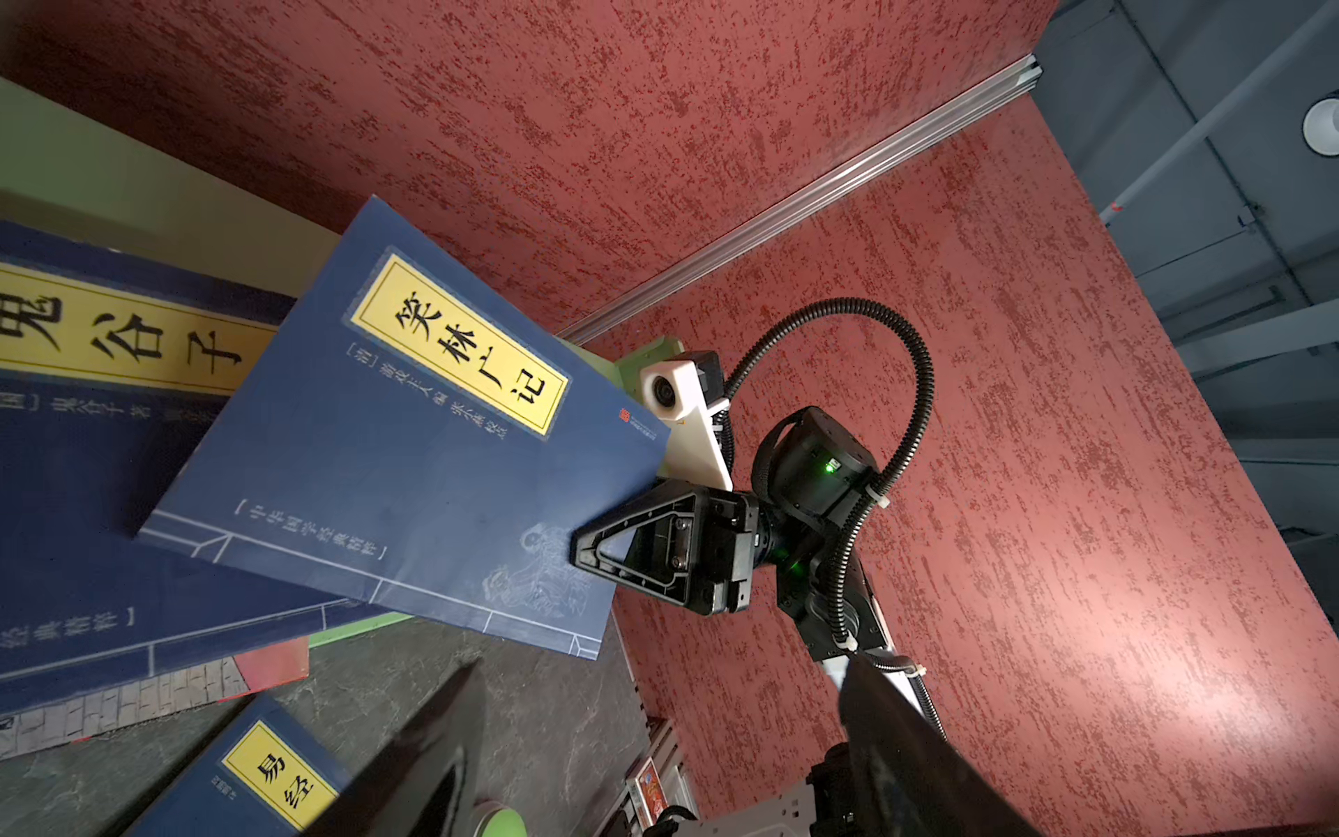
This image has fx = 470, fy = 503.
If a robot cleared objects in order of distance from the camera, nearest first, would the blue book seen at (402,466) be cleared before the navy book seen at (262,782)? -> yes
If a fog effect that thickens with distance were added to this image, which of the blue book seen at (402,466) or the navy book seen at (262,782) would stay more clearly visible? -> the blue book
